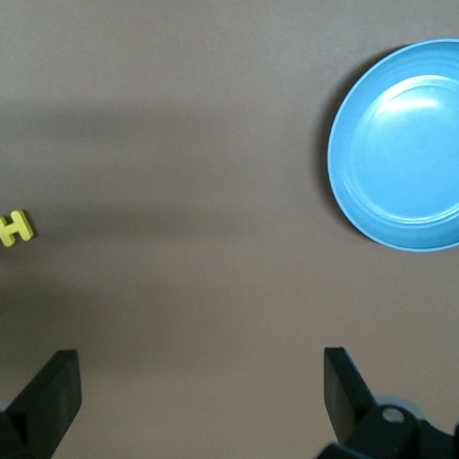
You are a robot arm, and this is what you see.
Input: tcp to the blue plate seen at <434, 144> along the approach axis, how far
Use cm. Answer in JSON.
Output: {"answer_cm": 24.8}
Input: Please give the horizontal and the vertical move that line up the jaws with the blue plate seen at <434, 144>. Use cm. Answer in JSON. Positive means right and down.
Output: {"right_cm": 21.2, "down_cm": -8.8}
